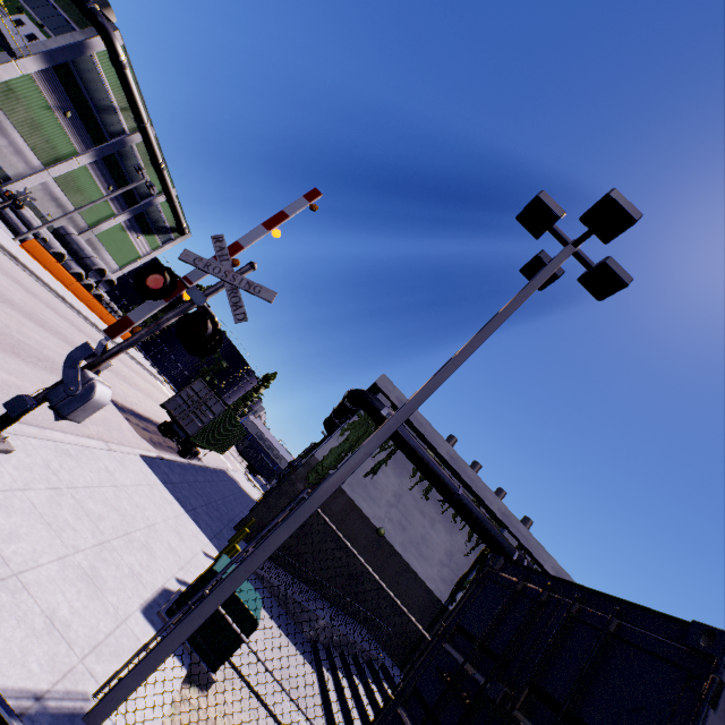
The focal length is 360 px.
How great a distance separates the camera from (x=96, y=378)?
595cm

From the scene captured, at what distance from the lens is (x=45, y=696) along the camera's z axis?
3.48m

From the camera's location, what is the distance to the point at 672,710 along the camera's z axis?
202cm

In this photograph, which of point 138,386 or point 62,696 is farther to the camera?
point 138,386

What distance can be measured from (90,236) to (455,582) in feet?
154

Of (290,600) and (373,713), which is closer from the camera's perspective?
(373,713)

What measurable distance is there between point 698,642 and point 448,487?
56.3 feet

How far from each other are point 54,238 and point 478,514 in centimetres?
4310

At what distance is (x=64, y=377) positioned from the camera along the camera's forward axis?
18.9ft

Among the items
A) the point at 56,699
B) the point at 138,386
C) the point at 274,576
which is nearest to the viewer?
the point at 56,699

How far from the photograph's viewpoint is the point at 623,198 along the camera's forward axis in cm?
611

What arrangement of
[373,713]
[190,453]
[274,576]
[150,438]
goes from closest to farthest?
[373,713] < [274,576] < [150,438] < [190,453]

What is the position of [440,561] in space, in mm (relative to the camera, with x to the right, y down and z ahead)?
(4040, 10352, 18875)

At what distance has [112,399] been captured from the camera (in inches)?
651

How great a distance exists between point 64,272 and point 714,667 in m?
38.6

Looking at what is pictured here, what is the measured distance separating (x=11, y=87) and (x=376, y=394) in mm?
33716

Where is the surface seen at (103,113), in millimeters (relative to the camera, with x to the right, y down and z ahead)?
(-22281, -21403, 31203)

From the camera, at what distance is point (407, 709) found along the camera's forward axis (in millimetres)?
3525

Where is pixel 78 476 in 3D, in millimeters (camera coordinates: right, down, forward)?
(-5798, 2326, 7406)

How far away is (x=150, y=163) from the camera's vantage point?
124ft

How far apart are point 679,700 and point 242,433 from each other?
27527 millimetres

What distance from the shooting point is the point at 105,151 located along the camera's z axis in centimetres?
3341
